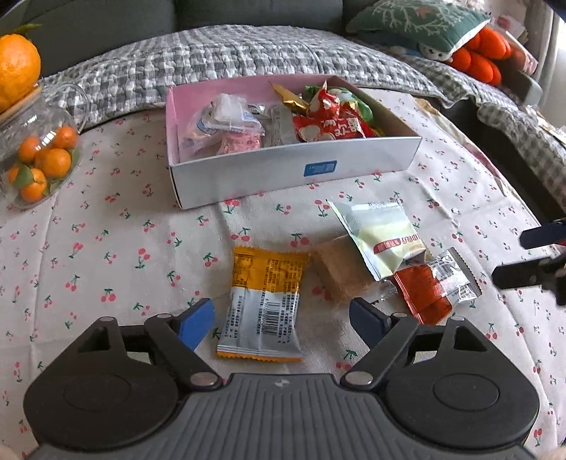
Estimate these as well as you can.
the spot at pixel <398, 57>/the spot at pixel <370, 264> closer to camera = spot at pixel <370, 264>
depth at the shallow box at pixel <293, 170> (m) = 0.22
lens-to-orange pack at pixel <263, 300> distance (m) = 0.15
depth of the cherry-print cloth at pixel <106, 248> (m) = 0.19
